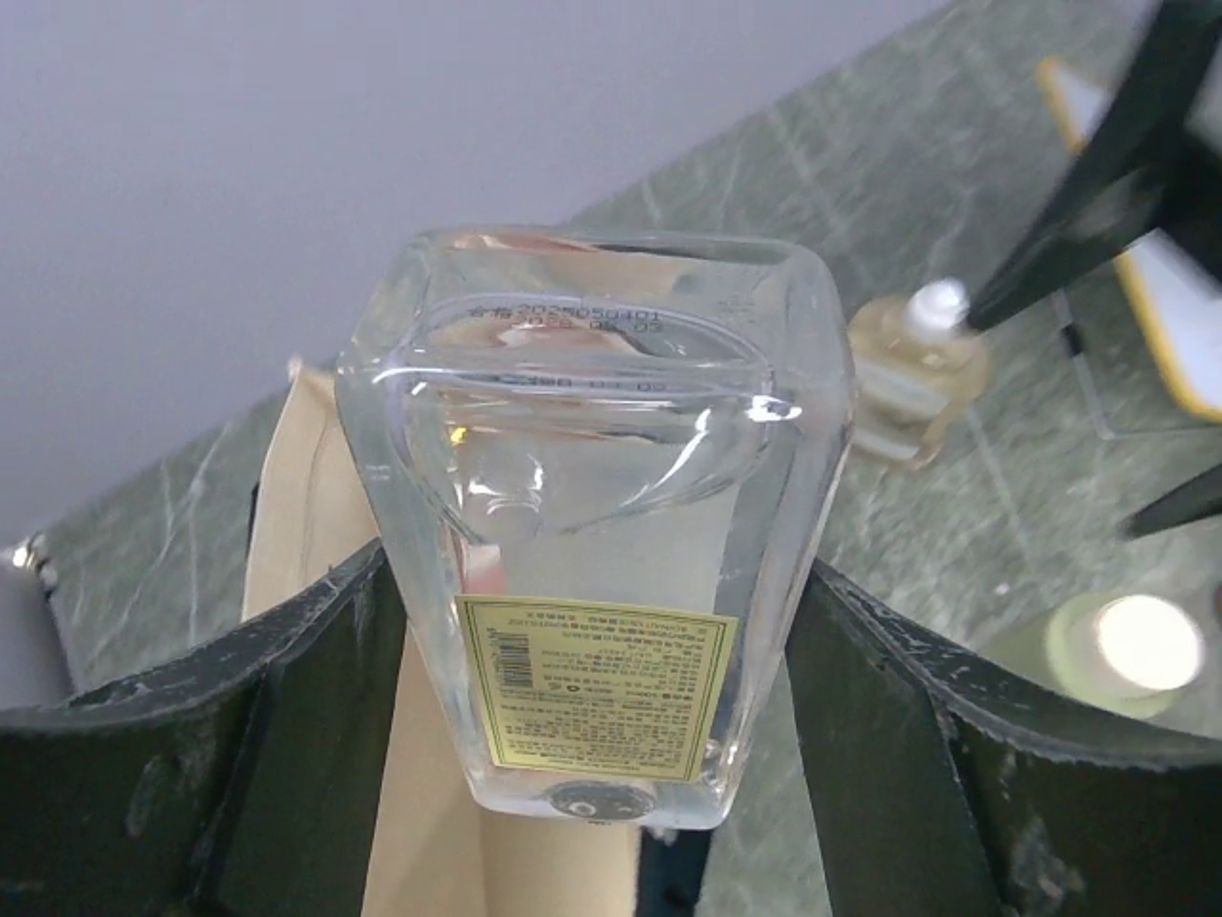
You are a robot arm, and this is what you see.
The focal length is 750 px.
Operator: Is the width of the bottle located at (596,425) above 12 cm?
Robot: no
